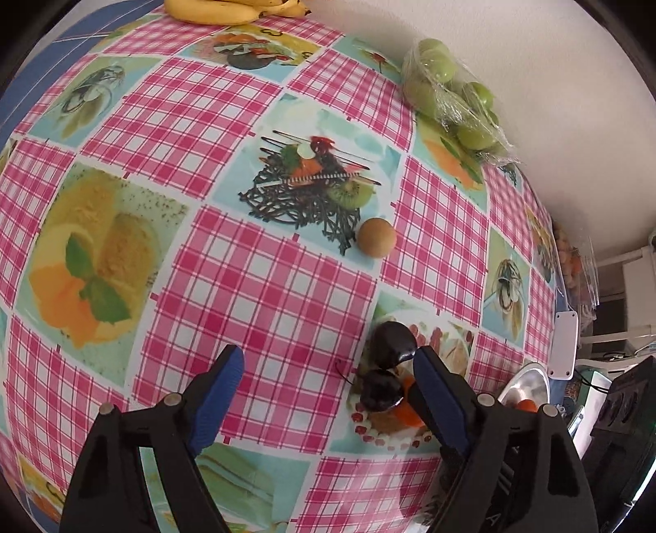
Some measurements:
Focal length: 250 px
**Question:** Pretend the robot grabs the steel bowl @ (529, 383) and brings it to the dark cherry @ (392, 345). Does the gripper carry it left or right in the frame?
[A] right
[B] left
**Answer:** [B]

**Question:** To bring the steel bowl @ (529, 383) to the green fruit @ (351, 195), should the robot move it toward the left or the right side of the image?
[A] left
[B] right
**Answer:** [A]

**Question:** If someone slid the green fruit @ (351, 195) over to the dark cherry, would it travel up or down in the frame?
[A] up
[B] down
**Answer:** [B]

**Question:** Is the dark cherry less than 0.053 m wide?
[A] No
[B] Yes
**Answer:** [B]

